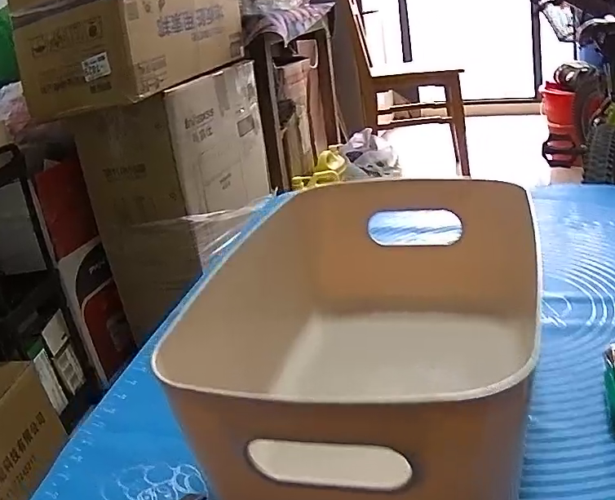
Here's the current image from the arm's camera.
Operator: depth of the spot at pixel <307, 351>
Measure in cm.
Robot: 49.7
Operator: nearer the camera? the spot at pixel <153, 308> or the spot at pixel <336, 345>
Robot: spot at pixel <336, 345>
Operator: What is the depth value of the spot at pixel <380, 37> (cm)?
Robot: 300.3
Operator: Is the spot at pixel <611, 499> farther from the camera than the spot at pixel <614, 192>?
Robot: Nope
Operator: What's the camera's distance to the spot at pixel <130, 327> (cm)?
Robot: 136.7
